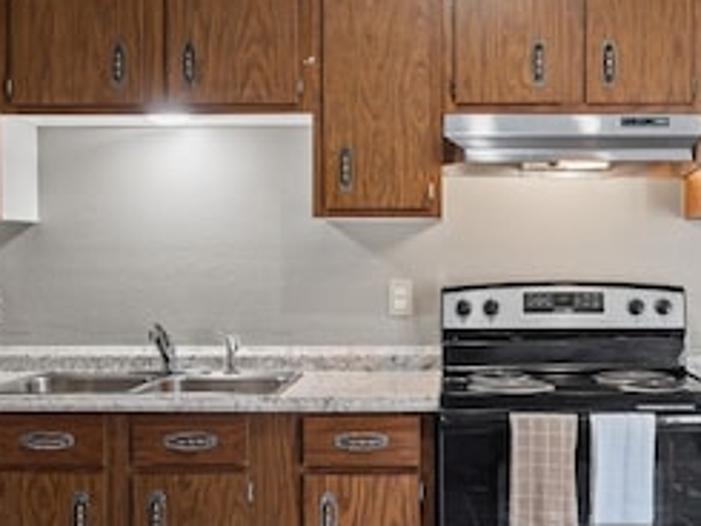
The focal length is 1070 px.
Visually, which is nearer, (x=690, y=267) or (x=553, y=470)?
(x=553, y=470)

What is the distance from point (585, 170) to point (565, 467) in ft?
3.33

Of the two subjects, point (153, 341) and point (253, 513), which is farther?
point (153, 341)

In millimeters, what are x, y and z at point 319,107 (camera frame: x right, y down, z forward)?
(-85, -458, 3169)

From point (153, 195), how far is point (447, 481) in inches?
54.7

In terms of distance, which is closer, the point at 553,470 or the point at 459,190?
the point at 553,470

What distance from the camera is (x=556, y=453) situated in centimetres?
273

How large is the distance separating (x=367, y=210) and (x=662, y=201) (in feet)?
3.16

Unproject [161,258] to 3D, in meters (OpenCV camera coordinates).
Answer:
(-0.60, -0.01, 3.54)

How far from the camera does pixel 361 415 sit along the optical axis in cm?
289

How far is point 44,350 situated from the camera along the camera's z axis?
356cm

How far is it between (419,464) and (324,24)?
4.26 feet

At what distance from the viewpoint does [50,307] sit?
3575 millimetres

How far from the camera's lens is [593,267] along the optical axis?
338 cm

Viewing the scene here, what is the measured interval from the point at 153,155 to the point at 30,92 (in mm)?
439

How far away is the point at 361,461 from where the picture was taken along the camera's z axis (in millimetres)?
2891

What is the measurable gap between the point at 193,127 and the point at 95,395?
3.22 feet

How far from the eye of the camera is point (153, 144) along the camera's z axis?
353 centimetres

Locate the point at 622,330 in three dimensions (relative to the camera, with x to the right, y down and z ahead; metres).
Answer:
(0.85, 0.21, 3.27)

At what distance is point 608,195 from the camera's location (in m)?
3.37

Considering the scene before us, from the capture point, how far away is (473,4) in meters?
3.12
